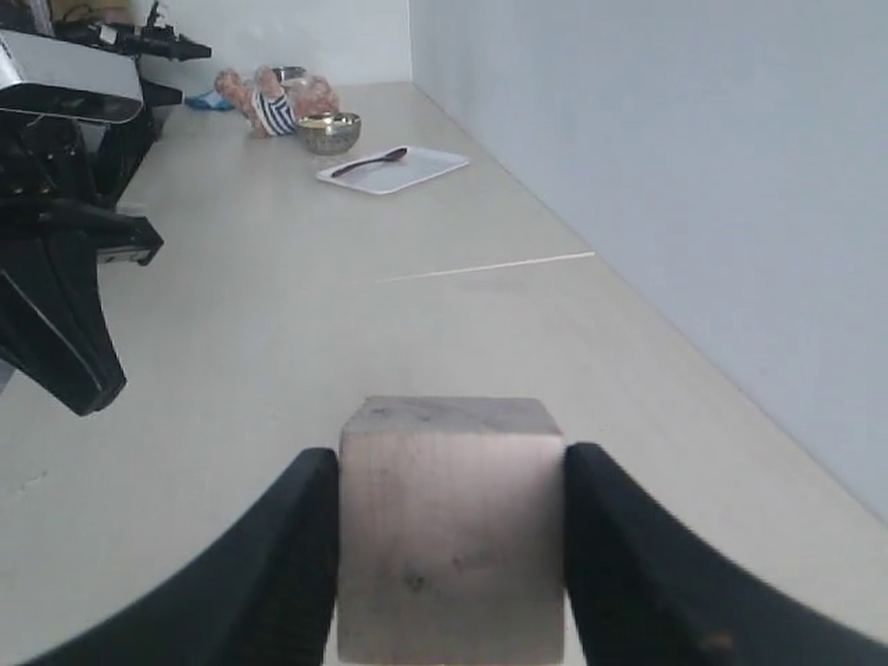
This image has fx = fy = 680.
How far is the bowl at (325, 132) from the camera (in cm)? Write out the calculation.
Physical size ≈ 11.6 cm
Edge pixels: (297, 133), (360, 133)
Size in the image = 360 - 297 = 63 px
Depth = focal length · physical size / size in the image = 680 · 11.6 / 63 = 125.2 cm
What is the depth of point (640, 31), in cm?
67.9
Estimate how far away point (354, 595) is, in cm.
7.4
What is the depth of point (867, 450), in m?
0.48
